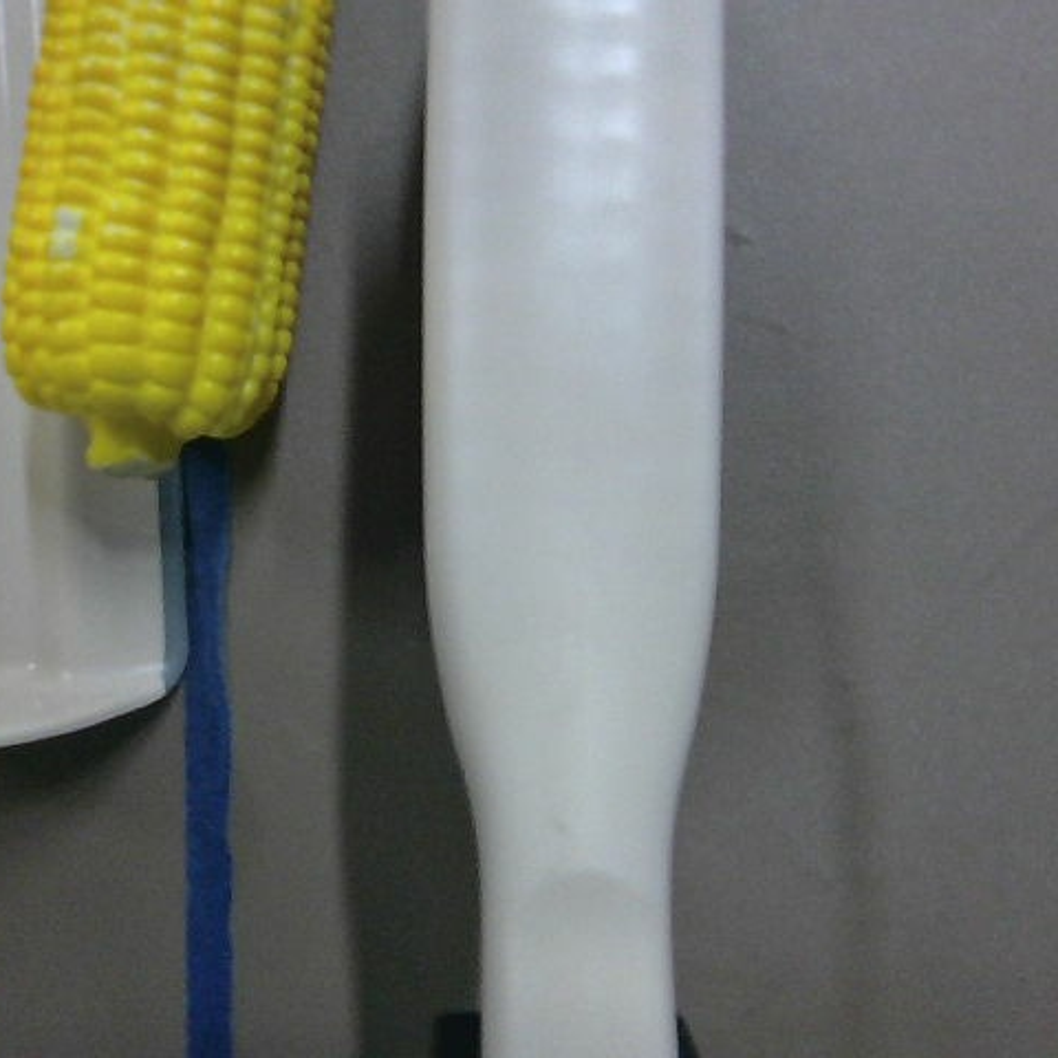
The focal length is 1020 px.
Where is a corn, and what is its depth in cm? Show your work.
Position in the image: (153, 265)
Edges: (13, 209), (302, 245)
Apparent size = √((302 - 13)² + (245 - 209)²) = 291 px
Real size ≈ 4.7 cm
Depth = focal length × real size / apparent size = 1020 × 4.7 / 291 = 16.5 cm
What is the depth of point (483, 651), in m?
0.12
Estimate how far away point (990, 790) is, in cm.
20.5
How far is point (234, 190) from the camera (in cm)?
16.8
